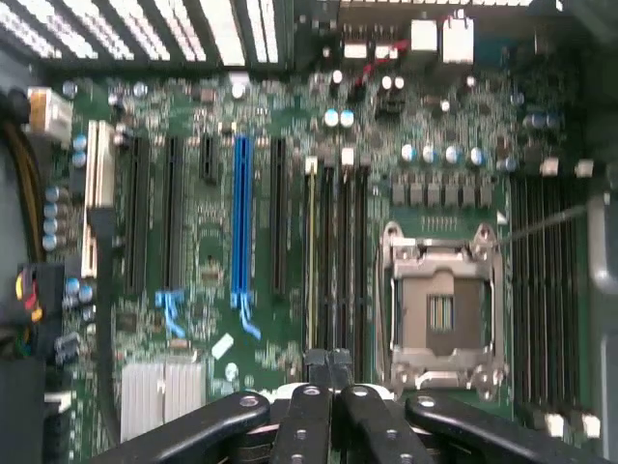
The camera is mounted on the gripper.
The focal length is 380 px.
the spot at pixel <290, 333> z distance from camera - 22.2 centimeters
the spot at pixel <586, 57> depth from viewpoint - 23.1 centimeters
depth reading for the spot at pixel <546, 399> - 21.8 centimeters
